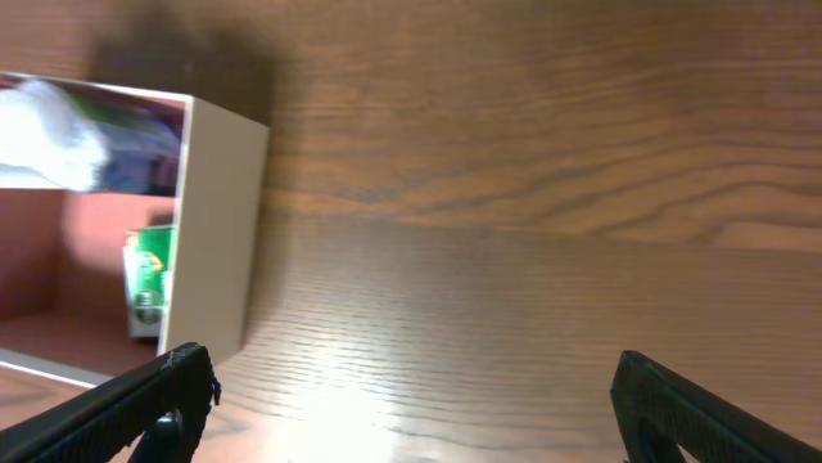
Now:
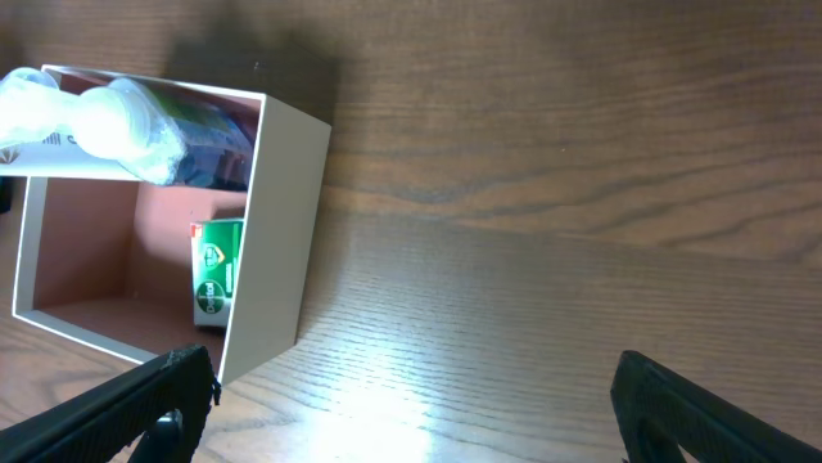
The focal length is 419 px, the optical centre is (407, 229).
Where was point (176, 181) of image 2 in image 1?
[102, 188]
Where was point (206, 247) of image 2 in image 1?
[141, 255]
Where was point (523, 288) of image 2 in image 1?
[464, 281]
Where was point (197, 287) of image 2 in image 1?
[132, 297]
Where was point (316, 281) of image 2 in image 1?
[260, 284]
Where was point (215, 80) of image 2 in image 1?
[143, 81]
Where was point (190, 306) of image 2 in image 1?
[124, 318]
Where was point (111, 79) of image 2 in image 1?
[21, 81]
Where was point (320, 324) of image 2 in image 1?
[265, 328]
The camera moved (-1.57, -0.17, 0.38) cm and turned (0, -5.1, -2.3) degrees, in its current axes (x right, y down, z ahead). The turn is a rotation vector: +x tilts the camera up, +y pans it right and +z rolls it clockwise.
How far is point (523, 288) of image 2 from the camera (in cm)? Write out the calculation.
In image 1: (464, 281)
Lens distortion: small
Corrected for the turn = (464, 281) rotated by (0, 5.1, 2.3) degrees = (500, 285)
Shift in x = 500 − 523 = -23 px
Pixels from centre = 500 − 407 = 93 px
Depth = (focal length × move right − pixels from centre × move ahead) ÷ shift = (419 × (-1.57) − 93 × 0.38) ÷ (-23) = (-657.83 − 35.34) ÷ (-23) = -693.17 ÷ (-23) = 30.1 cm
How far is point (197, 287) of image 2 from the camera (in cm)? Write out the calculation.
In image 1: (132, 297)
Lens distortion: small
Corrected for the turn = (132, 297) rotated by (0, 5.1, 2.3) degrees = (180, 284)
Shift in x = 180 − 197 = -17 px
Pixels from centre = 180 − 407 = -227 px
Depth = (focal length × move right − pixels from centre × move ahead) ÷ shift = (419 × (-1.57) − (-227) × 0.38) ÷ (-17) = (-657.83 − (-86.26)) ÷ (-17) = -571.57 ÷ (-17) = 33.6 cm
